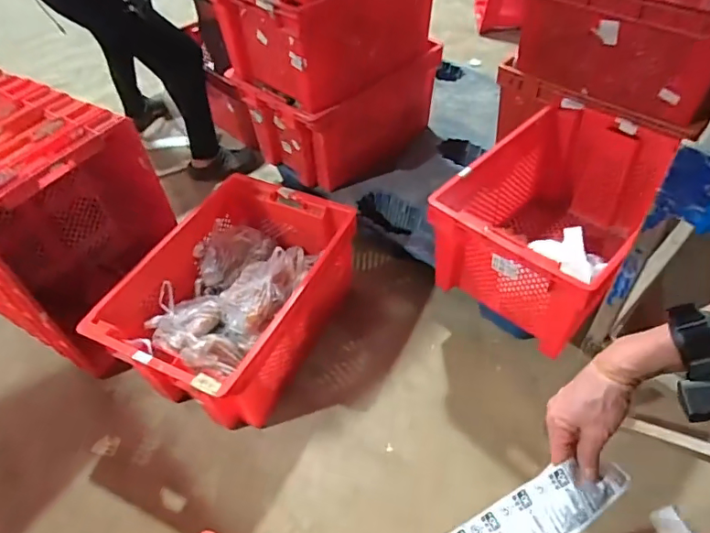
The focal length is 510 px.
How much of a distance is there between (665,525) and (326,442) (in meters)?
0.792

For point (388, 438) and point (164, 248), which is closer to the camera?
point (388, 438)

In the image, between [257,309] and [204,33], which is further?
[204,33]

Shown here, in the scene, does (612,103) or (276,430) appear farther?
(612,103)

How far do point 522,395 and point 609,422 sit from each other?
97.6 centimetres

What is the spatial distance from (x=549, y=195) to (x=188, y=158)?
1542mm

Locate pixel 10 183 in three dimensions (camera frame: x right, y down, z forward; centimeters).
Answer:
(-76.3, -18.4, 116.6)

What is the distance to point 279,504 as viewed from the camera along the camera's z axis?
1174mm

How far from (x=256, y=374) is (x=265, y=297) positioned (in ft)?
0.683

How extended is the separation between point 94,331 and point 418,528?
0.886 m

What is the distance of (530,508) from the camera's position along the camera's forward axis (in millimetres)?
491

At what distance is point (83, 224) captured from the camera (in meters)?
1.672

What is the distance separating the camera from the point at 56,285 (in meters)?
1.627

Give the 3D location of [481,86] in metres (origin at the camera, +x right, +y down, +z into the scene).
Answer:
(0.572, -0.809, 2.287)

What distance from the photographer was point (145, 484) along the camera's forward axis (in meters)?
1.255

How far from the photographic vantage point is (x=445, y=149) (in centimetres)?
198.1

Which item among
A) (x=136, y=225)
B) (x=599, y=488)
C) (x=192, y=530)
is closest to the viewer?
(x=599, y=488)

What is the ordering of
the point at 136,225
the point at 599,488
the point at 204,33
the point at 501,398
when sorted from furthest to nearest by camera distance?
the point at 204,33, the point at 136,225, the point at 501,398, the point at 599,488

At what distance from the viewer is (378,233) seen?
165.1cm

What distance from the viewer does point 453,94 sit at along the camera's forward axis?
225.1cm

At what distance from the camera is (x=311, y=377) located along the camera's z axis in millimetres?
1458

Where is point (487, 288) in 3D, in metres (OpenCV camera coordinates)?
(0.365, 0.062, 1.397)

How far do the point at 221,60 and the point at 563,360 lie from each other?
6.080ft
